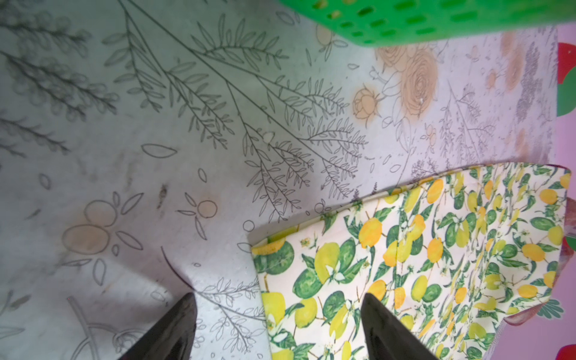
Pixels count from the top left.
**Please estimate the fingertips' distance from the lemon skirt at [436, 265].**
about 8.1 inches

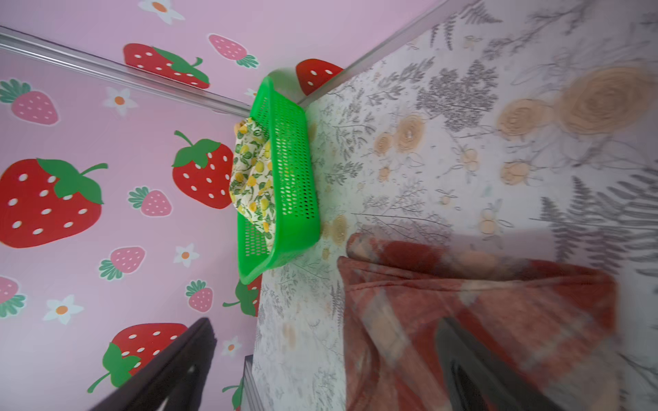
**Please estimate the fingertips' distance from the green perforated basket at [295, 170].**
about 13.7 inches

